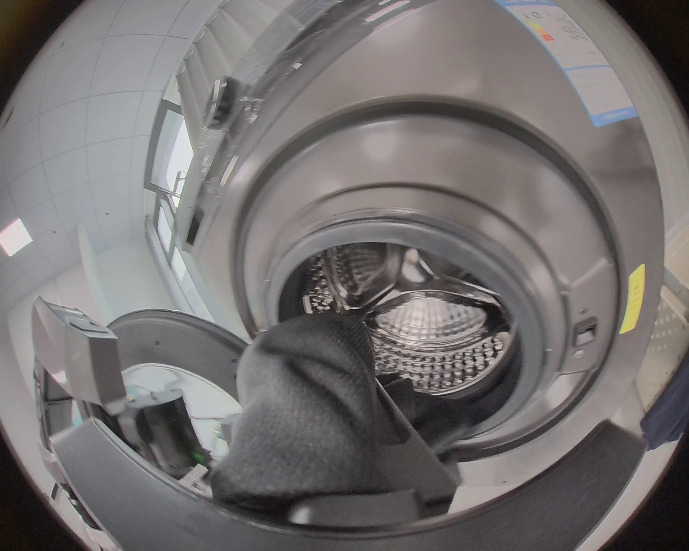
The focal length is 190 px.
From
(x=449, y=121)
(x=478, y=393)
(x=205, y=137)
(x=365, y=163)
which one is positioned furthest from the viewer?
(x=478, y=393)

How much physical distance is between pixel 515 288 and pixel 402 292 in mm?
367

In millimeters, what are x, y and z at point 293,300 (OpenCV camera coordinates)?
(-73, 37, 259)

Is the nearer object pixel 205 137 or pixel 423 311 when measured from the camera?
pixel 205 137

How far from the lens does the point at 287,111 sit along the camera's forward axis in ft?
0.355

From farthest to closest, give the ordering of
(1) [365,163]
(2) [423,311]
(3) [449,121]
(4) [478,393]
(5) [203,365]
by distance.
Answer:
1. (2) [423,311]
2. (5) [203,365]
3. (4) [478,393]
4. (1) [365,163]
5. (3) [449,121]

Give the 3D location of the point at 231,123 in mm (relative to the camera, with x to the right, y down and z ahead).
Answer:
(-106, -141, 127)

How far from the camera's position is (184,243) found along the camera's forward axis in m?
0.279

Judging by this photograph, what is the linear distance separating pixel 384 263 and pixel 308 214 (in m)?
0.321

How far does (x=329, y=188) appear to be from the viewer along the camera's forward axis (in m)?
0.134

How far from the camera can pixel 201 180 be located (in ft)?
0.589

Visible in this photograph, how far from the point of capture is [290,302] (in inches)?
9.94

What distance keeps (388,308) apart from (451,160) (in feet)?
1.480

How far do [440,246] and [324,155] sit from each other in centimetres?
10.2

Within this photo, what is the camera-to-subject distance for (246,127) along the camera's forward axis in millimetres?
128

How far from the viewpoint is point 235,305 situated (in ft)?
0.908

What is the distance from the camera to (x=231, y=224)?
0.631ft

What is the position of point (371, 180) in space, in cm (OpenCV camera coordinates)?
(1.8, -6.4, 11.7)

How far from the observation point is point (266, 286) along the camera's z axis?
212 mm

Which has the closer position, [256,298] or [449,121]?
[449,121]

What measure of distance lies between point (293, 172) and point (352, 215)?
2.53 inches

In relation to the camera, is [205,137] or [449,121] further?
[205,137]
